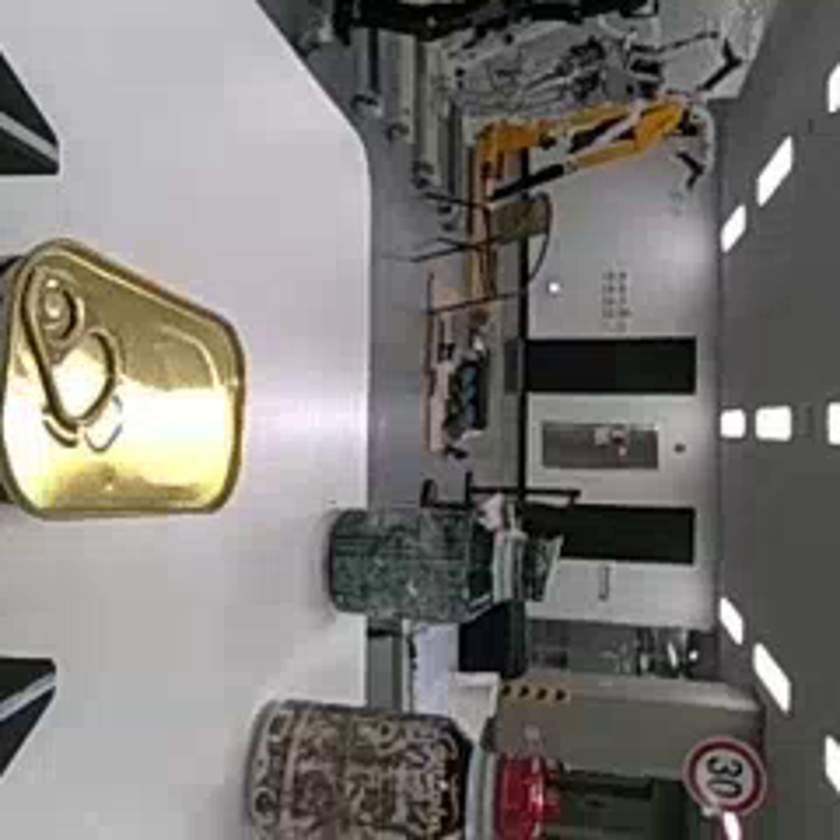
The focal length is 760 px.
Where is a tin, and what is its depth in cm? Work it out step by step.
Position in the image: (26, 383)
Opposite edges: (24, 257), (24, 505)
Span in pixels = 505 - 257 = 248 px
Physical span ≈ 4.7 cm
Depth = focal length × physical span / span in pixels = 760 × 4.7 / 248 = 14.4 cm
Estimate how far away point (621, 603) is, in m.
8.37
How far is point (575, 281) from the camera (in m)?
8.26
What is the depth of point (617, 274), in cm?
812.9
